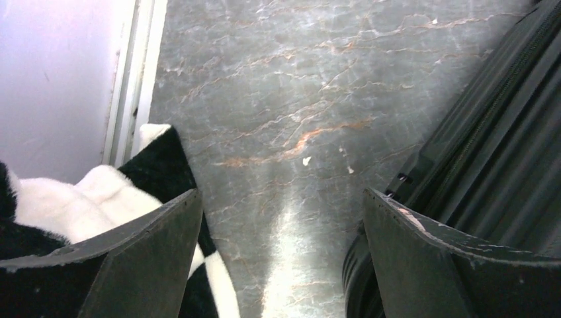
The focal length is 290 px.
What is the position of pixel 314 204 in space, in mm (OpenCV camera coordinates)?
(31, 47, 305)

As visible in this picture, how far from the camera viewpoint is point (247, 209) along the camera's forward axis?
310 millimetres

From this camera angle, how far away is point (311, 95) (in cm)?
31.3

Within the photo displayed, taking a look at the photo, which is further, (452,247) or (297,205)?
(297,205)

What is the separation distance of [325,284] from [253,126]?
7.29 inches

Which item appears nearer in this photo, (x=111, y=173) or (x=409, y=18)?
(x=111, y=173)

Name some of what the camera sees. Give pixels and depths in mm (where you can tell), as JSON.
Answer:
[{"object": "blanket", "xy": [100, 192], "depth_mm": 241}, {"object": "luggage", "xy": [503, 146]}]

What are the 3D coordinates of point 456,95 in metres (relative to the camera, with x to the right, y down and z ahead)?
(0.182, -0.068, 0.302)

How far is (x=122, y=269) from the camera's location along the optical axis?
7.7 centimetres

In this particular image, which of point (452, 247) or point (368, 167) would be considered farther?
point (368, 167)

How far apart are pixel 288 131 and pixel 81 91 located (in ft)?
0.820

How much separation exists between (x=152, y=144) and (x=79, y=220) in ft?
0.391

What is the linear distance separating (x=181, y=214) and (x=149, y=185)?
187 millimetres

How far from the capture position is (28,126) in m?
0.276

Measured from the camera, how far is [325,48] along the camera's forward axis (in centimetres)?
31.5

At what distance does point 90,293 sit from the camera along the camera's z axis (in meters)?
0.065

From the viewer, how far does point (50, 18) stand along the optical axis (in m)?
0.285

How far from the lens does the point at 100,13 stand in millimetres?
346
